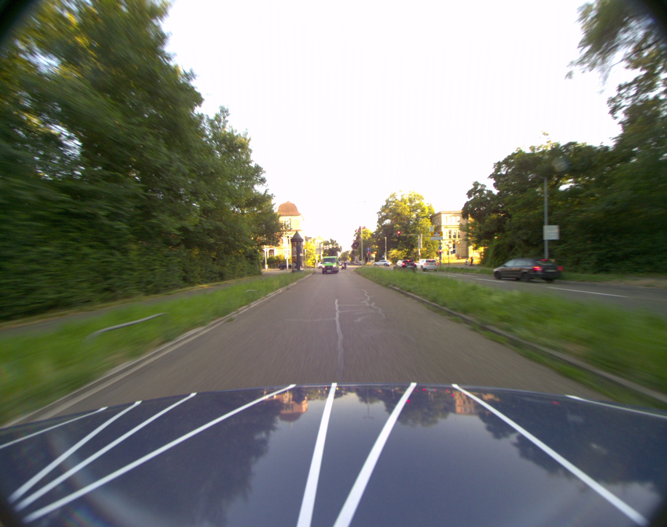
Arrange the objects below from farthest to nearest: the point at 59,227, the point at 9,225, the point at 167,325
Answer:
the point at 59,227, the point at 9,225, the point at 167,325

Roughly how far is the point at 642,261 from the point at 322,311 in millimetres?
21093

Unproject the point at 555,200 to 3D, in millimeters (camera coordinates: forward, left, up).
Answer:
(19382, -18286, 5409)

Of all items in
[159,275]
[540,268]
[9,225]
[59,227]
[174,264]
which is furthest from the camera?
[540,268]

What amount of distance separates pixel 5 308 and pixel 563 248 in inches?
1162

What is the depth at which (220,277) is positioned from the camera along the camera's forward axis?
17791 millimetres

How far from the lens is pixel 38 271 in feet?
21.2

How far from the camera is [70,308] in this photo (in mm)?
7291

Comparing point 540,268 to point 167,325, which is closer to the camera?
point 167,325

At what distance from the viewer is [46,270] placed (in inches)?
266

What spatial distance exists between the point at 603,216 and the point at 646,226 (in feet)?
6.73

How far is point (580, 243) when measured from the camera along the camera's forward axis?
1770 centimetres

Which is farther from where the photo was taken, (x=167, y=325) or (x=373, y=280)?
(x=373, y=280)

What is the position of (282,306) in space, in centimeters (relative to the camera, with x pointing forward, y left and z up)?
(911, 203, -157)

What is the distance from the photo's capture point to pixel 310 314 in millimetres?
7452

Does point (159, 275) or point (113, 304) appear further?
point (159, 275)

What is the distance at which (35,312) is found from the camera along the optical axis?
6.29 meters

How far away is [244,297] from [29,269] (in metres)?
5.47

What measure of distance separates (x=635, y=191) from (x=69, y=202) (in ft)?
87.7

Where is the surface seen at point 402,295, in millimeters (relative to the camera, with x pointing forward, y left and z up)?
(10708, -3107, -1326)

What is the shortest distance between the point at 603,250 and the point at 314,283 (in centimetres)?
2085

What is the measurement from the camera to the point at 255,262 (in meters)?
25.0

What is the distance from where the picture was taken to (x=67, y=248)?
7157 mm
